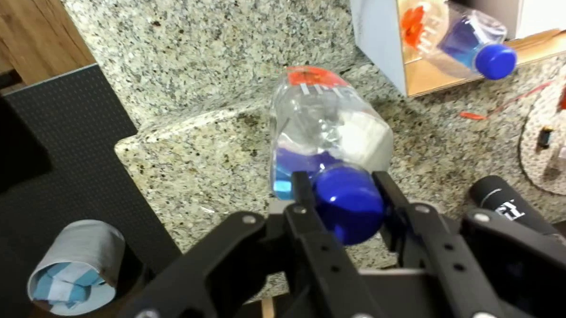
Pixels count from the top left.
The spot at (404, 262) is how far from the round mat seen at (553, 134) (inches)? Number only.
Answer: 27.6
Camera-to-spot at (140, 72) range (inches)? Number only.
Answer: 25.2
Tell me how far into the scene the spot at (36, 249) sits, measured from the camera. (Unit: inches) Number only.
Answer: 75.6
How much farther than the spot at (453, 14) is the round mat seen at (553, 134) from the camera (inches)? Number only.
Answer: 10.8
How much depth separates the spot at (118, 121) from the spot at (134, 218) (inches)? Number only.
Answer: 11.8
What depth does the camera see the spot at (2, 66) at (inches)? Number only.
Answer: 55.9
Is the spot at (404, 262) nearer than 10 inches to the camera or not? (yes/no)
Answer: Yes
Please give distance of the spot at (36, 249) from the spot at (118, 121). (Unit: inches) Number only.
Answer: 38.8
